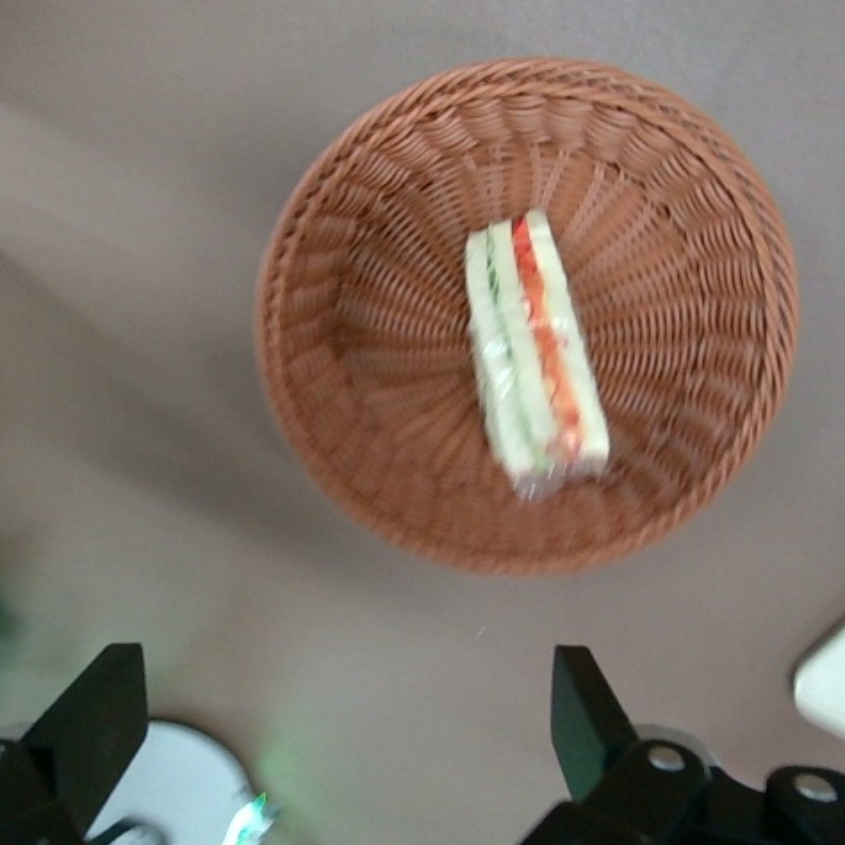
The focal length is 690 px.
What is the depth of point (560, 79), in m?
0.327
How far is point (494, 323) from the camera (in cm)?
36.0
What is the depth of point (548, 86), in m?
0.327
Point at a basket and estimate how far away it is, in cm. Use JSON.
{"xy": [366, 443], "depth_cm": 45.3}
